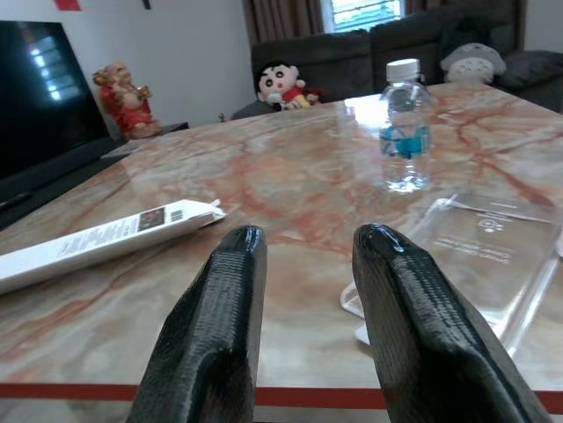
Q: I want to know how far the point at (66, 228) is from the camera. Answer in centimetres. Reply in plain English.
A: In this image, the depth of the point at (66, 228) is roughly 53.6 cm.
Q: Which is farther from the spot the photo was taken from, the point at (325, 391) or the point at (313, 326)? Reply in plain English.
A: Of the pair the point at (325, 391) and the point at (313, 326), the one farther out is the point at (313, 326).
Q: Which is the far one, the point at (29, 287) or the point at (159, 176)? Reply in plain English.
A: Comparing the point at (29, 287) with the point at (159, 176), the object at greater depth is the point at (159, 176).
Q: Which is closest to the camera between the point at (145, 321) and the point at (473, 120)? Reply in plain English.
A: In this photo, of the point at (145, 321) and the point at (473, 120), the one closer to the camera is the point at (145, 321).
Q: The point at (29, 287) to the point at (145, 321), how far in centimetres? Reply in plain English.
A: Between the point at (29, 287) and the point at (145, 321), the distance is 18.7 cm.
